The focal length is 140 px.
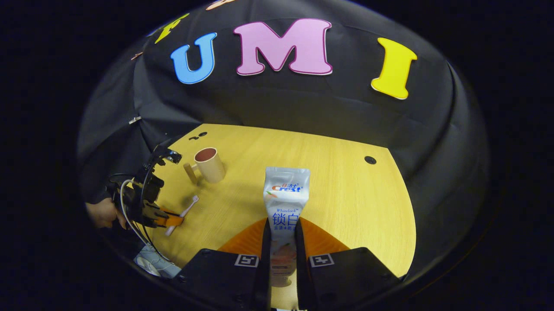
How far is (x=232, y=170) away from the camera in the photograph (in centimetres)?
46.3

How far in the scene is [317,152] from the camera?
0.540 meters

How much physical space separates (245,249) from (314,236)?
0.056 metres

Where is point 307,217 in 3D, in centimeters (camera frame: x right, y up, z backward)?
(7.3, -15.9, -30.8)

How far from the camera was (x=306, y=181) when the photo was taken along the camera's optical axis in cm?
11.1

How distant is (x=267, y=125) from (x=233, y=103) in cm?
21.7

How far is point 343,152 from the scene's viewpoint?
534 mm

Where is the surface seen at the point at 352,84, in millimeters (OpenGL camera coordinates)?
(270, 314, -383)

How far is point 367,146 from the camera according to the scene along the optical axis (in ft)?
1.828

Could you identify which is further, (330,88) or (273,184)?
(330,88)

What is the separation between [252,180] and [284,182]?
1.073 ft

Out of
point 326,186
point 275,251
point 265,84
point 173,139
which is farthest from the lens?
point 173,139

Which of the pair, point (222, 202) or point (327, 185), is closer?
point (222, 202)

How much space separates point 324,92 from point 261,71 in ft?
0.851

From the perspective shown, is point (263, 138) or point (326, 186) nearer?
point (326, 186)

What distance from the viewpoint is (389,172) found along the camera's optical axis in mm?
414

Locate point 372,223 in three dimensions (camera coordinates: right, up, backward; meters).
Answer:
(0.253, -0.195, -0.269)

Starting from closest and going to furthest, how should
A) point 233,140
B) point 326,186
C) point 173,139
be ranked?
point 326,186 < point 233,140 < point 173,139

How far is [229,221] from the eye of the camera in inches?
11.52

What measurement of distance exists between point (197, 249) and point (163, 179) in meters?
0.353

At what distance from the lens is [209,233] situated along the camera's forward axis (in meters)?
0.258

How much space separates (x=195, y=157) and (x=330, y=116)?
0.534 metres

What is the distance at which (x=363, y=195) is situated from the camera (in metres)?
0.353
